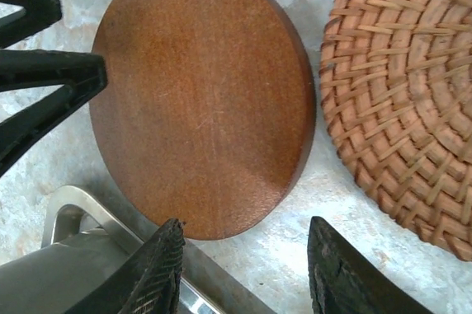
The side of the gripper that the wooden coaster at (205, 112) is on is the left.
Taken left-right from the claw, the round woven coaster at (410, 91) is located five centimetres right.
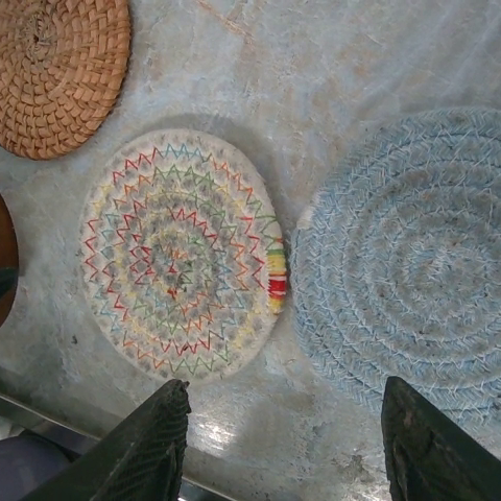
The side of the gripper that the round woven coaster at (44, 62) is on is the left.
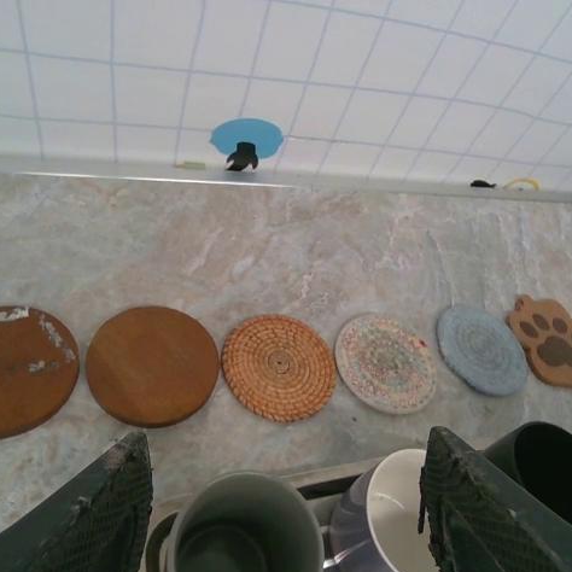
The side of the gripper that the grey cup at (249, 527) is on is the left.
